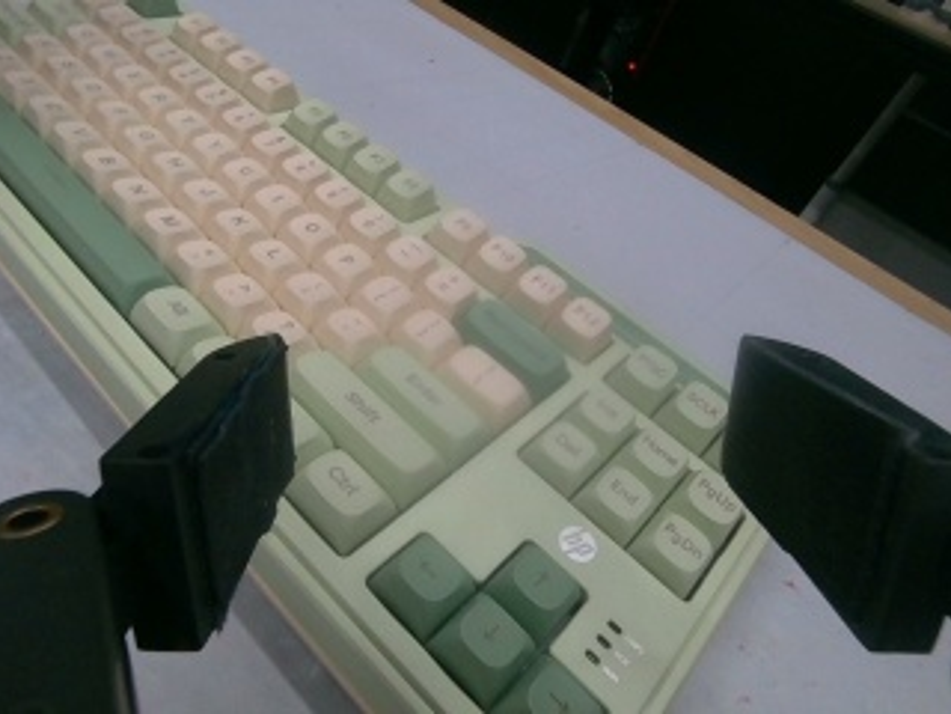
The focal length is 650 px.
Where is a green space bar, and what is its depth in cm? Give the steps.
Pixel: (126, 275)
Endpoints: (36, 216), (78, 178)
Size in pixels = √((78 − 36)² + (216 − 178)²) = 57 px
Real size ≈ 1.7 cm
Depth = focal length × real size ÷ size in pixels = 650 × 1.7 ÷ 57 = 19.4 cm
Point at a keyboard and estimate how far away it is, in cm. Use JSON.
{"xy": [506, 551], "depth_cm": 15.9}
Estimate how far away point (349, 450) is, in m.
0.166
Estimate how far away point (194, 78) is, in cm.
26.2
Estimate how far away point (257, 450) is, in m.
0.085
